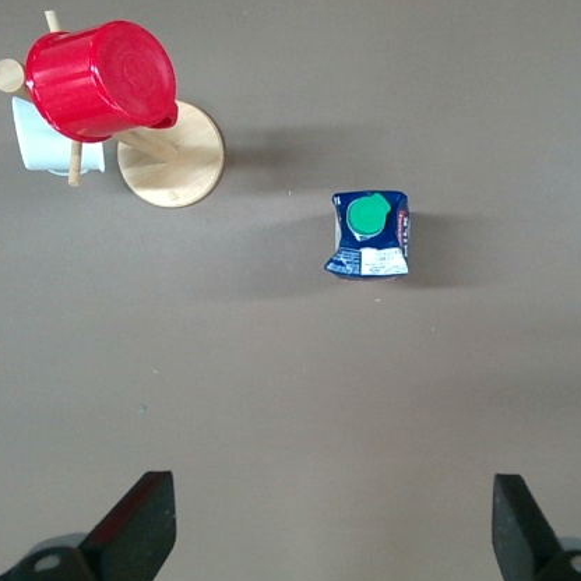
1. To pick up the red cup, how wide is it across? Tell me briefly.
9.6 centimetres
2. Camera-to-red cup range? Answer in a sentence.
It's 34.9 centimetres away.
